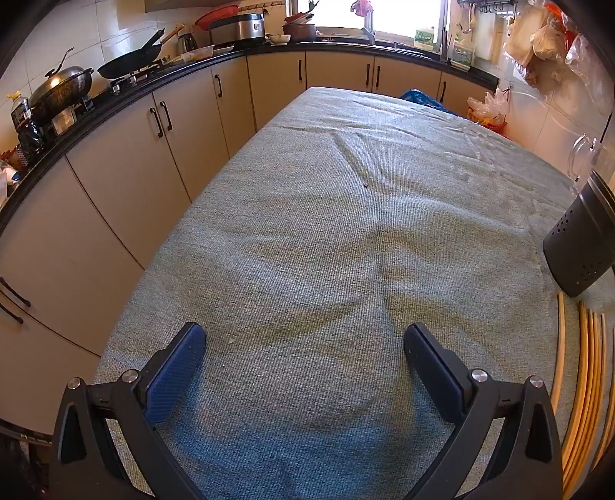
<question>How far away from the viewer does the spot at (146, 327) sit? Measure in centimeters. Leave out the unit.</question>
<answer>10.7</answer>
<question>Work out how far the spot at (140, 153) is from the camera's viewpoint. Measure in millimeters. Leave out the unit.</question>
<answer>616</answer>
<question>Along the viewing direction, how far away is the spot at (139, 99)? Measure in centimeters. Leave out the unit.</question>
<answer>51.0</answer>
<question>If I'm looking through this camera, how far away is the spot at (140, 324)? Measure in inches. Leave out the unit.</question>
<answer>4.2</answer>
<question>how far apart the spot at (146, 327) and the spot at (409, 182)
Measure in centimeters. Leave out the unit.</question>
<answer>22.1</answer>
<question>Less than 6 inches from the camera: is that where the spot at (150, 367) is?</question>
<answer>yes</answer>
